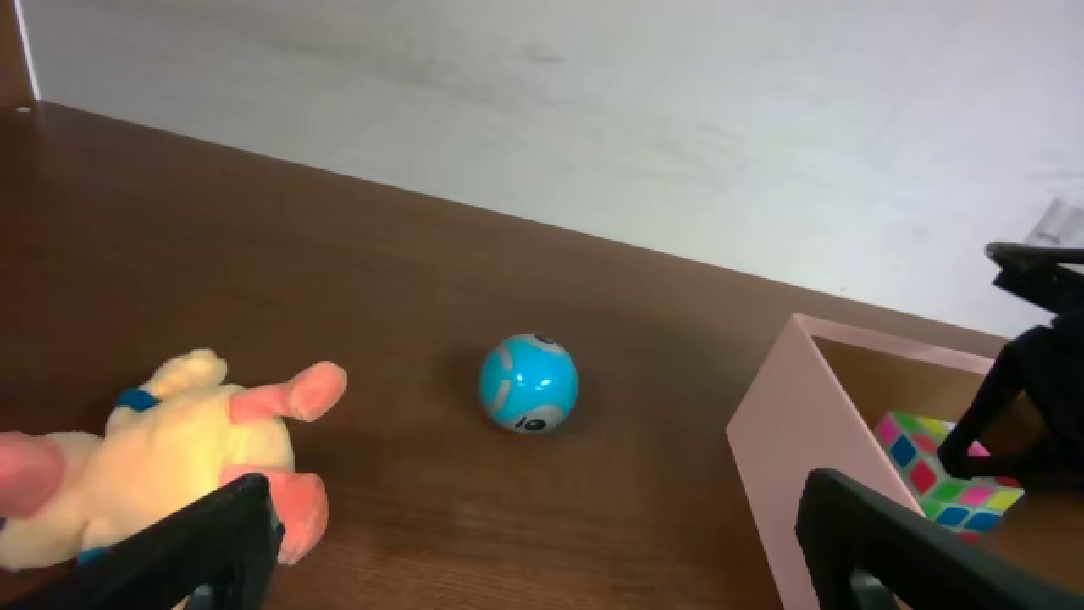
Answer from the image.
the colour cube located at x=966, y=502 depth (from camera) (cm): 33
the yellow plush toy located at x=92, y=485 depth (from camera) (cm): 22
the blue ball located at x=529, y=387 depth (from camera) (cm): 31
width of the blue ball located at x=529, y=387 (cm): 6
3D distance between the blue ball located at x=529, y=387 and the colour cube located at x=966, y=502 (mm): 274
